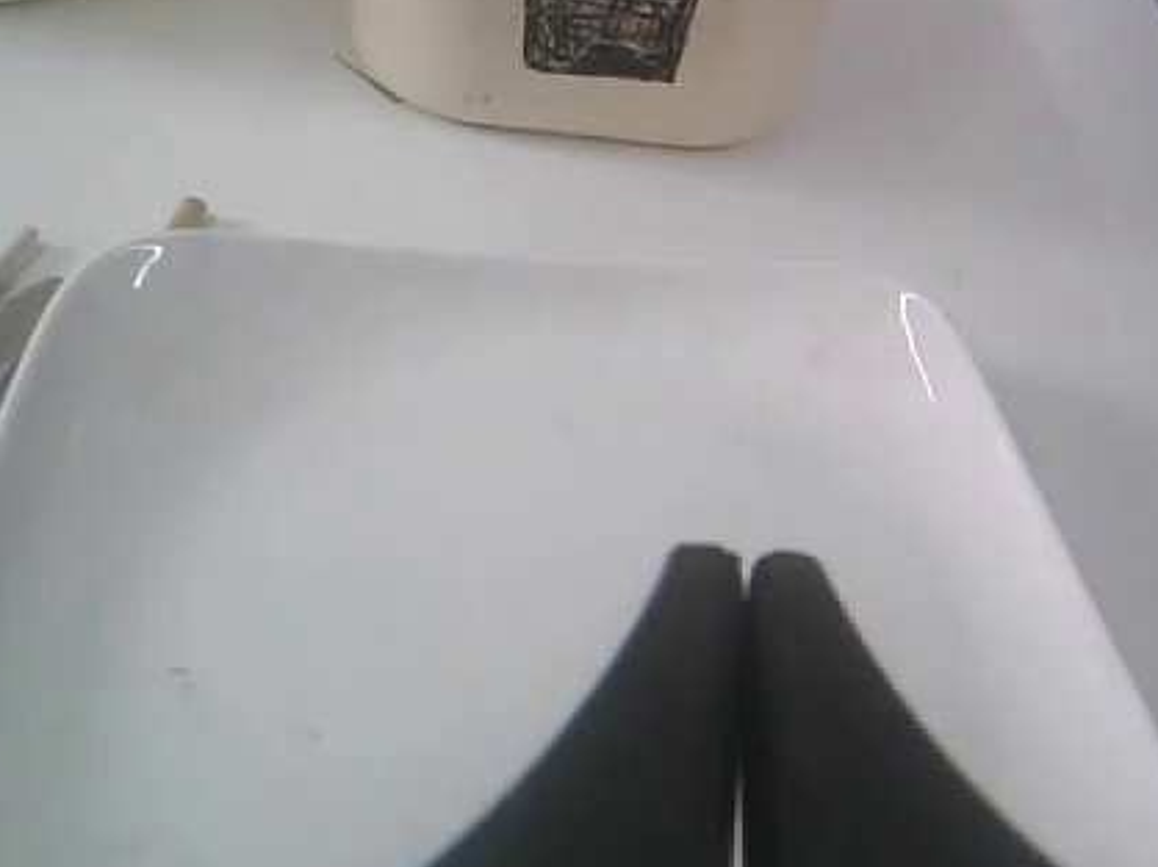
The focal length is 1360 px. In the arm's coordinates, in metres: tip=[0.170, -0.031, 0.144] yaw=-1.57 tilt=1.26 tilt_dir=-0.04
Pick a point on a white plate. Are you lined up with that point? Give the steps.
White plate: at (422, 475)
Where the gripper would land if it went straight down: below the picture
Offset right in the picture ≈ -0.055 m
Offset up in the picture ≈ 0.166 m
Picture right, in the arm's axes = (cos(yaw), sin(yaw)) = (cos(-1.57), sin(-1.57)) = (0.001, -1.000)
Picture up, in the arm's axes = (-sin(yaw), cos(yaw)) = (1.000, 0.001)
Move = offset right × picture right + offset up × picture up = -0.055 × (0.001, -1.000) + 0.166 × (1.000, 0.001) = (0.166, 0.055) m
Goal = tip + move = (0.170, -0.031) + (0.166, 0.055) = (0.336, 0.024) m
Length of the move = √(0.166² + 0.055²) = 0.175 m
Lined up (within 0.02 m)? 0.175 ≥ 0.02, so no
